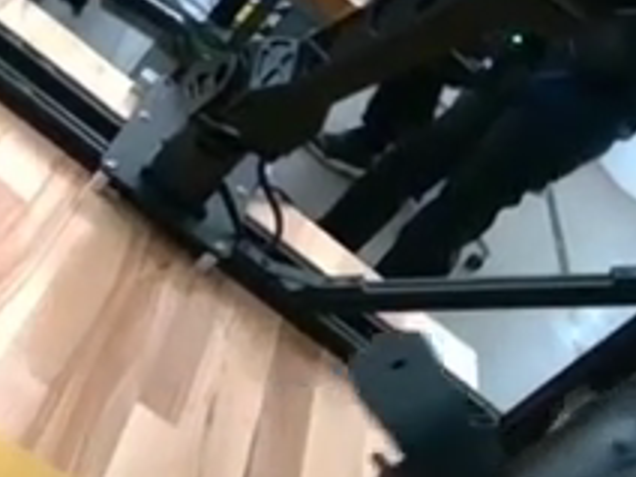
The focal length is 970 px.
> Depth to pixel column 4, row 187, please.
26.9 inches.
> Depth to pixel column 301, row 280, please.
32.5 inches.
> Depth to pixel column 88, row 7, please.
106.3 inches.
